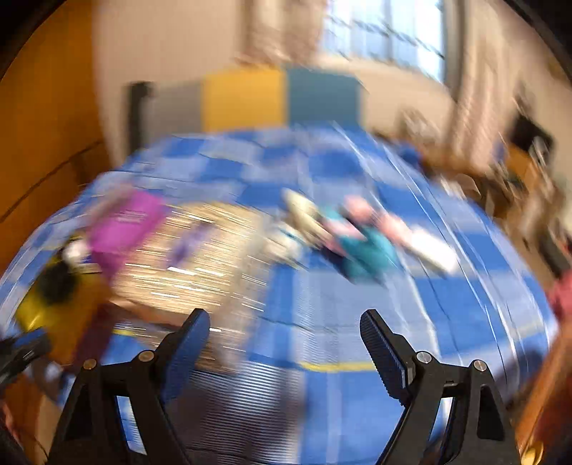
Q: What distance is the spot at pixel <399, 407> from the camera at? Tell me briefly.
A: Roughly 15.9 centimeters.
Q: What distance is the spot at pixel <362, 393> from the camera at? Tell me briefly.
A: Roughly 17.6 centimeters.
Q: What distance is the spot at pixel <129, 126> from the camera at? Tell me briefly.
A: Roughly 89.0 centimeters.
Q: What distance is the spot at pixel <439, 189> from the camera at? Tell me briefly.
A: Roughly 54.1 centimeters.
Q: What distance is the spot at pixel <235, 123> from the camera at? Tell me briefly.
A: Roughly 87.5 centimeters.
Q: What distance is the spot at pixel <146, 141> from the camera at? Tell me briefly.
A: Roughly 90.3 centimeters.
Q: How distant is the spot at pixel <439, 189> from the spot at pixel <235, 123>? Tell me briefly.
A: Roughly 87.9 centimeters.
